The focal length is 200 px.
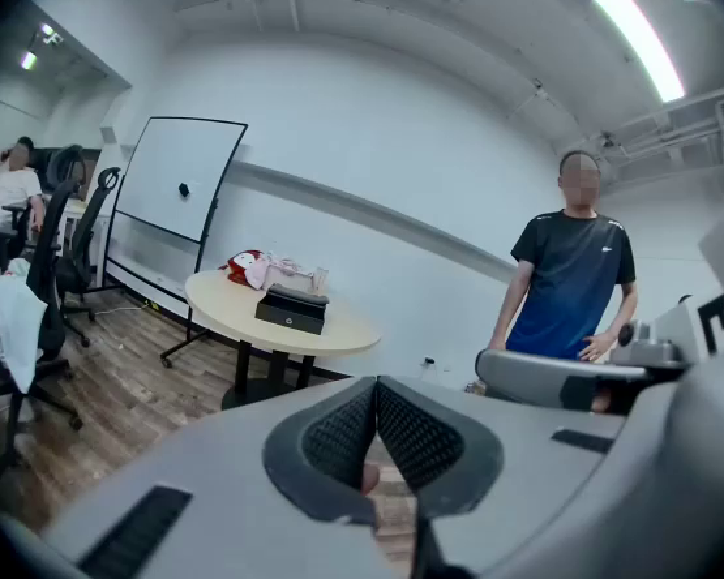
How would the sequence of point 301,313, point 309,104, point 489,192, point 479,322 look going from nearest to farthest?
point 301,313
point 309,104
point 489,192
point 479,322

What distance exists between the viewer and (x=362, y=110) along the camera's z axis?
1164mm

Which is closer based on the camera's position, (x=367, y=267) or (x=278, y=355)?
(x=278, y=355)

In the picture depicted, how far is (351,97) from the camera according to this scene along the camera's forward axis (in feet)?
3.734

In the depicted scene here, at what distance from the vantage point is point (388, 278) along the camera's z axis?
58.32 inches

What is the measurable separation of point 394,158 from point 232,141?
1.157 m

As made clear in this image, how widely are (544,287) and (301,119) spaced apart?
182.1 cm

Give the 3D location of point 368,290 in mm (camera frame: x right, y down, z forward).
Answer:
(49, 6, 1490)

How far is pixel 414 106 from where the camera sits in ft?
3.870

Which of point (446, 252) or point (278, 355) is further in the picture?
point (446, 252)

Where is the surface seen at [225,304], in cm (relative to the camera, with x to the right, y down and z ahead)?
(-48.5, 5.8, 62.6)

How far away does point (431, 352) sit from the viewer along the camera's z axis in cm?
160.5

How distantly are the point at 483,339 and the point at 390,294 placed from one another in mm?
1000

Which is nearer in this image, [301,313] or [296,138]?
[301,313]

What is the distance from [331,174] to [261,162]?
534mm

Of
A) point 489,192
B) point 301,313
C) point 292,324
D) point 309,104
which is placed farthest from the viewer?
point 489,192

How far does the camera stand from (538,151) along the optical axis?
129.3cm

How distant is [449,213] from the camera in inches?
52.30

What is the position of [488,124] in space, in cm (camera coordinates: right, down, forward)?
(113.7, -148.9, 123.3)

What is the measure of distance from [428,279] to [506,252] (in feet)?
2.440

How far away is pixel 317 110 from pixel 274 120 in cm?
33.8

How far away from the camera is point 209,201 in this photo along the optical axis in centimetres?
106.1

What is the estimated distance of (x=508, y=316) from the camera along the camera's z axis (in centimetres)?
70.7
